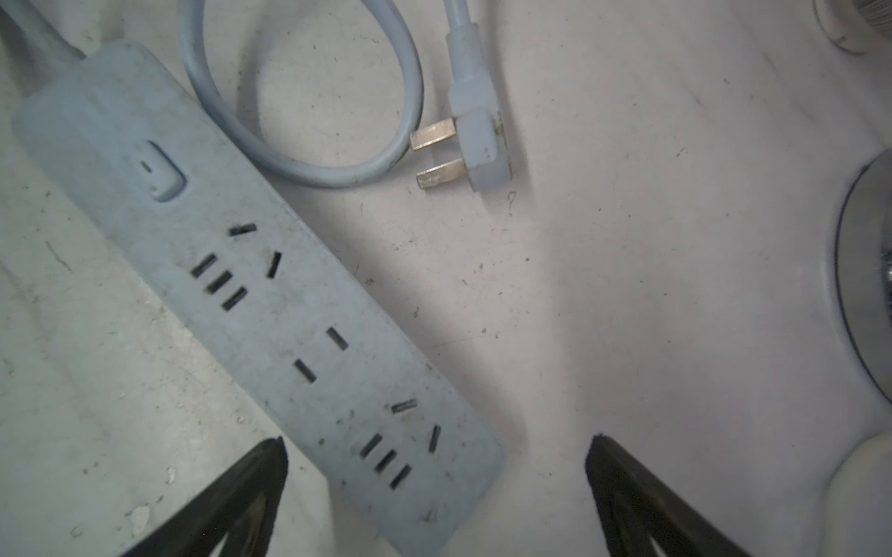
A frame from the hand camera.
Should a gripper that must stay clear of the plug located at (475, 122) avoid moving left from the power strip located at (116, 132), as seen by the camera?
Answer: No.
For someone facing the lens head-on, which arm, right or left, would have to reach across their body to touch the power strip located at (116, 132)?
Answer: Left.
